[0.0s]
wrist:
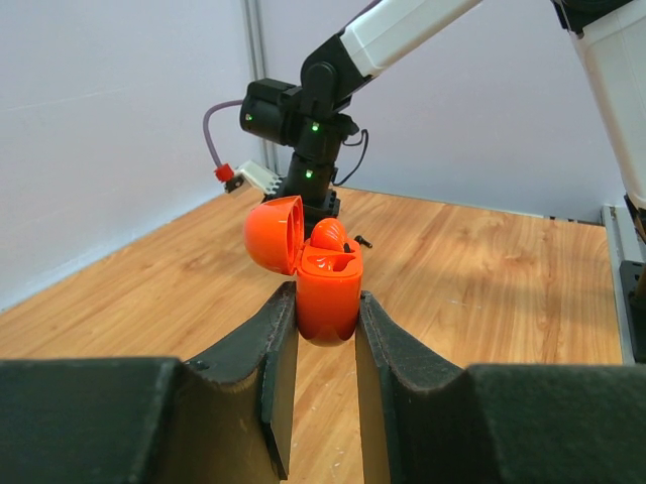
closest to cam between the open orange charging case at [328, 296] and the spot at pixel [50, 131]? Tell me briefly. The open orange charging case at [328, 296] is closer to the camera.
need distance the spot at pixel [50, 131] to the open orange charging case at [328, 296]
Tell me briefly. I'd say 62.2 centimeters.
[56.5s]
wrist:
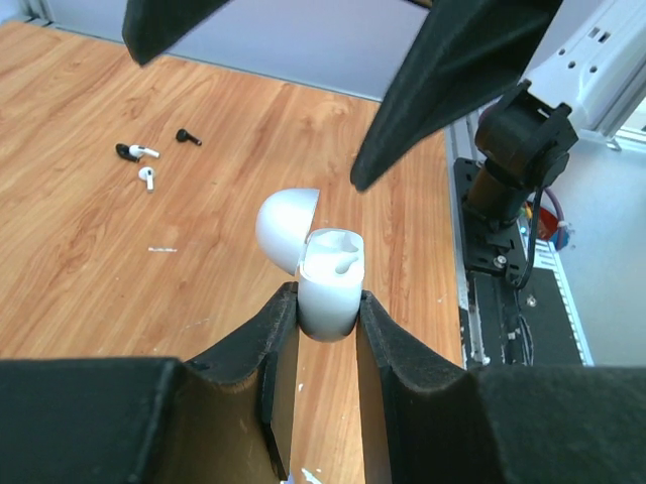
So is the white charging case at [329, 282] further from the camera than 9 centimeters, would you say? Yes
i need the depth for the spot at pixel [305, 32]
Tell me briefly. Approximately 66.3 centimeters.
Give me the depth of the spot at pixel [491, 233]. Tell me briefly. That's 45.4 centimeters.
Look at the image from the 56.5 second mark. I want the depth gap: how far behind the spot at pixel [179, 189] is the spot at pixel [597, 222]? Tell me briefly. by 8.1 centimeters
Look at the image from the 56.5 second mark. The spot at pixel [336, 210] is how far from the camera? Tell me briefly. Somewhere near 45.3 centimeters.
